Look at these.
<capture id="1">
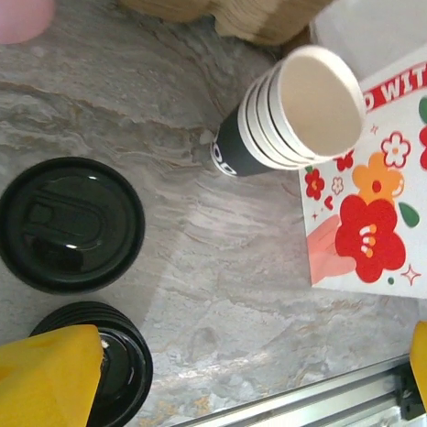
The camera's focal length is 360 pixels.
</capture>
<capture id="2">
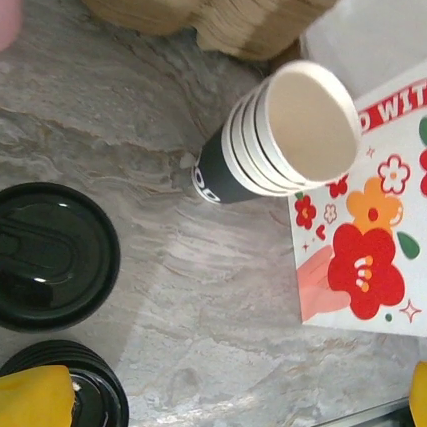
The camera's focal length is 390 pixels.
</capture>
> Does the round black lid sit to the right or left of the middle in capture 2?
Left.
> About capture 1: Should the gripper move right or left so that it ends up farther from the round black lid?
Right.
